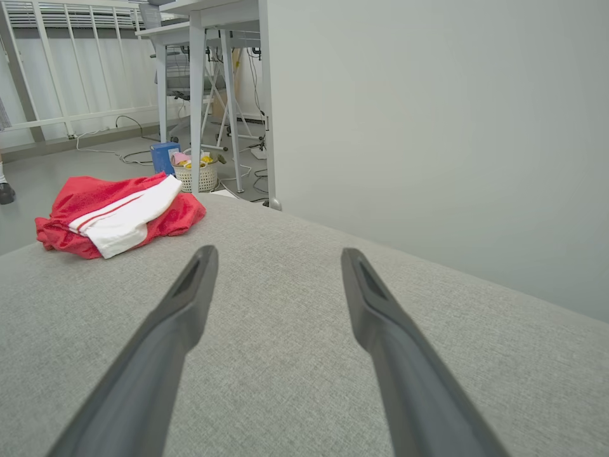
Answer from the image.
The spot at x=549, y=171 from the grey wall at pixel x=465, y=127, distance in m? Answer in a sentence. The distance from the spot at x=549, y=171 to the grey wall at pixel x=465, y=127 is 0.12 m.
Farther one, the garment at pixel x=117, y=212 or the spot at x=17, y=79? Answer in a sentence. From the camera's viewpoint, the farther of the garment at pixel x=117, y=212 and the spot at x=17, y=79 is the spot at x=17, y=79.
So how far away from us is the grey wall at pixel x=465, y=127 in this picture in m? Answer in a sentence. The range from the camera to the grey wall at pixel x=465, y=127 is 0.49 m.
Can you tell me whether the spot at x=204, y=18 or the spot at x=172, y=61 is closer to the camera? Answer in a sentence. Looking at the spot at x=204, y=18 and the spot at x=172, y=61, what sits nearer the lens is the spot at x=204, y=18.
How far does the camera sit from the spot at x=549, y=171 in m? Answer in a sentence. From the lens, the spot at x=549, y=171 is about 0.44 m away.
